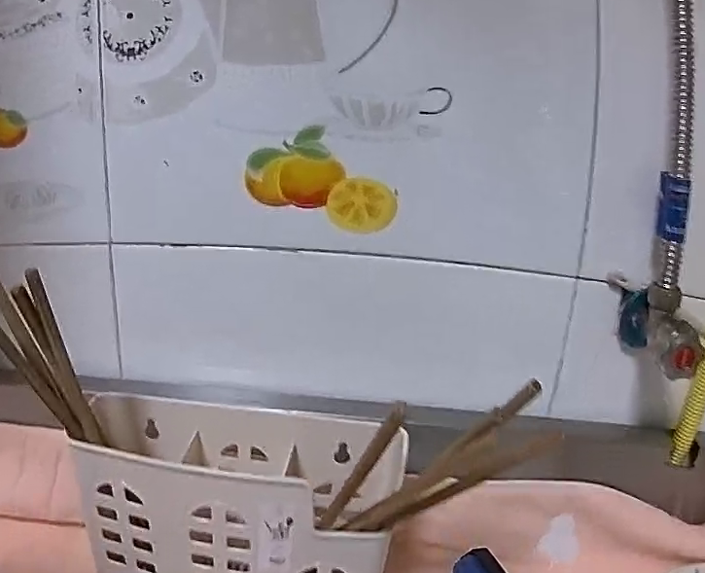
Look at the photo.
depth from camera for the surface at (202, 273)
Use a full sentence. The camera is separated from the surface at (202, 273) by 40.7 cm.
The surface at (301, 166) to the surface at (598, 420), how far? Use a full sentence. Measured point to point, the surface at (301, 166) and the surface at (598, 420) are 28.8 cm apart.
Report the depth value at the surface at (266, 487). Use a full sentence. The surface at (266, 487) appears at a camera distance of 29.1 cm.
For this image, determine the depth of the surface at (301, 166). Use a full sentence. Along the camera's viewing axis, the surface at (301, 166) is 38.5 cm out.
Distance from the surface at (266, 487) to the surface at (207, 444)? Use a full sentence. A straight line from the surface at (207, 444) to the surface at (266, 487) would be 8.3 cm long.
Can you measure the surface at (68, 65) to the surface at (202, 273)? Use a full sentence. The 3D distance between the surface at (68, 65) and the surface at (202, 273) comes to 17.8 cm.
